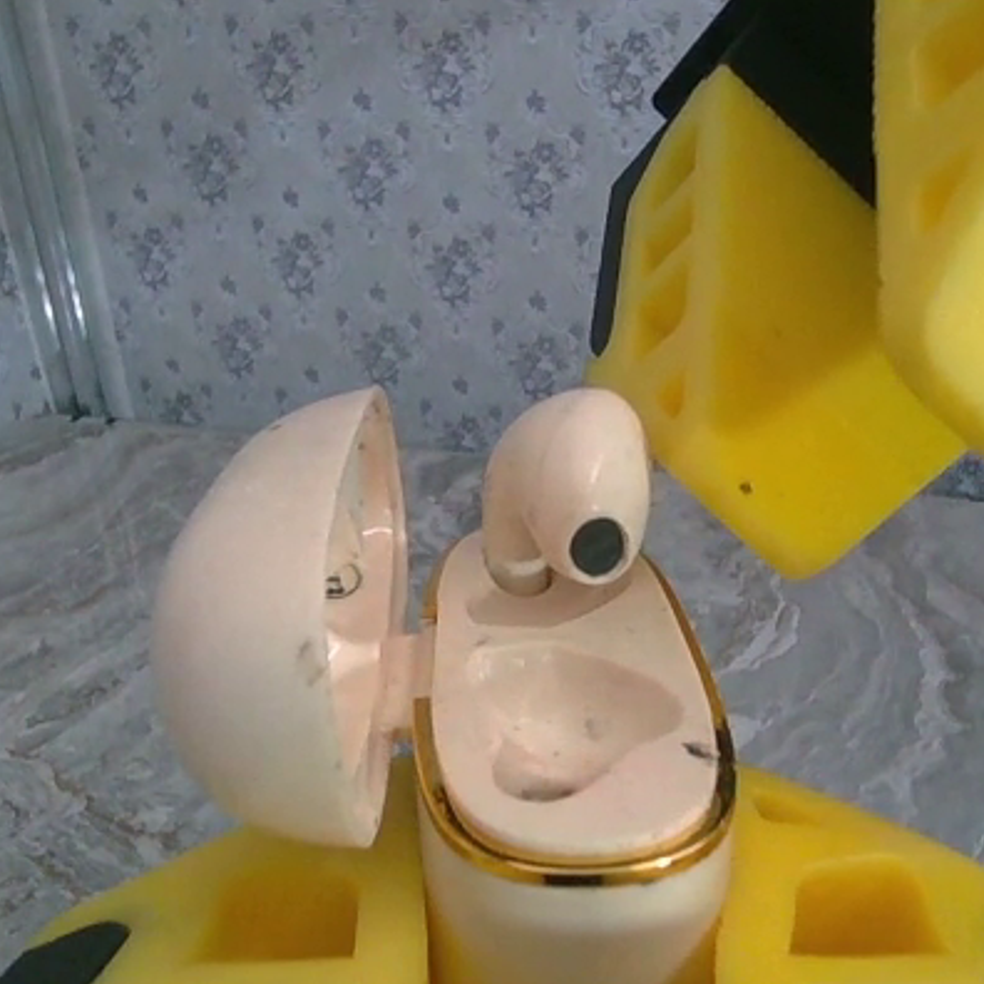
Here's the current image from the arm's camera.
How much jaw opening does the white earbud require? Approximately 1.3 cm.
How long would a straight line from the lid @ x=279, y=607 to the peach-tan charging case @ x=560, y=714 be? Approximately 2.1 cm.
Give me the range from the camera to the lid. Approximately 6.2 cm.
